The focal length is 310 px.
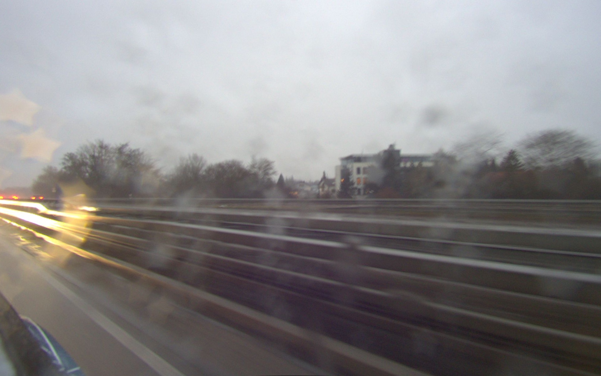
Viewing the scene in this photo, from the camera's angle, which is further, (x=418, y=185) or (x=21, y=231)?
(x=418, y=185)

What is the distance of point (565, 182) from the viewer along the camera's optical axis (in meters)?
29.0

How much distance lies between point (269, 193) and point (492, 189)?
36585 mm

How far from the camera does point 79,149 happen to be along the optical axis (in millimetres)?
60832

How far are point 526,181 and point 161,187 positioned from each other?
44.8 meters

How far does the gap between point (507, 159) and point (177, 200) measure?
40.8m

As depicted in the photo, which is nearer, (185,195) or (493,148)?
(493,148)

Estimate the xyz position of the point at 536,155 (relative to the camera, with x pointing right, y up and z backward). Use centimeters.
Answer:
(2701, 341, -3509)

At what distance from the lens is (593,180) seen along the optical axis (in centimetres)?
2491

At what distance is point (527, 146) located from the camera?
3583 cm

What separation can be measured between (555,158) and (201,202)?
37.2m

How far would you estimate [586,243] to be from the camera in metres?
2.66

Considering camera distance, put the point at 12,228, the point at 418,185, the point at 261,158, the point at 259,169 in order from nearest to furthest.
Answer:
the point at 12,228 → the point at 259,169 → the point at 261,158 → the point at 418,185

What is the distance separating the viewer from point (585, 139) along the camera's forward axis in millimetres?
31447

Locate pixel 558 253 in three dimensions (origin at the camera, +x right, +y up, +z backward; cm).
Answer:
(251, -62, -298)

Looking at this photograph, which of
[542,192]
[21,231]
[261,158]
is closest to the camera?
[21,231]

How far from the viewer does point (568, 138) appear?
110 feet

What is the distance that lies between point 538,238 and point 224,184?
71729 mm

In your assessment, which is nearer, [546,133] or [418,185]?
[546,133]

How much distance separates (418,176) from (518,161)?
42087mm

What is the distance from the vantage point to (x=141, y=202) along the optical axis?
46.2 metres

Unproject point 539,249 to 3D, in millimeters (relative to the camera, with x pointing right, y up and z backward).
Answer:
(2429, -604, -3112)

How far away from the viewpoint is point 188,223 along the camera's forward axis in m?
7.66
